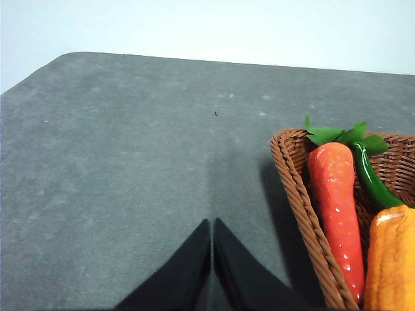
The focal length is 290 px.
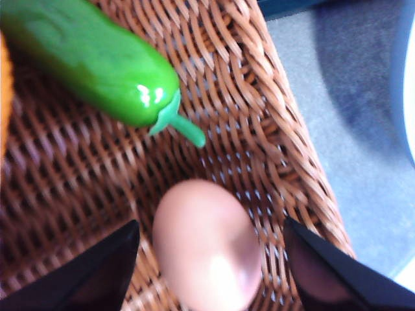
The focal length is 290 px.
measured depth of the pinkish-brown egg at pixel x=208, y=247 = 11.5 centimeters
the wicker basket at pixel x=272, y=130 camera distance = 11.8 centimeters
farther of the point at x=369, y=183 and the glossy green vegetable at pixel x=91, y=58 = the point at x=369, y=183
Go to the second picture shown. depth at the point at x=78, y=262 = 8.7 centimeters
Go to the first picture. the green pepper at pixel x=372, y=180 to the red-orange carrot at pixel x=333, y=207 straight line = 7.0 centimeters
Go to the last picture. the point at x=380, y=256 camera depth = 23.5 centimeters
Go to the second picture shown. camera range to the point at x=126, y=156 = 13.9 centimeters
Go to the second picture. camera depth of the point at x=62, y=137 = 12.7 centimeters
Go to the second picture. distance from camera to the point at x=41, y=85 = 12.1 centimeters
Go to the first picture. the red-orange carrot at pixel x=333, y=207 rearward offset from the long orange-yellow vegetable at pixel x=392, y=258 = 4.9 centimeters
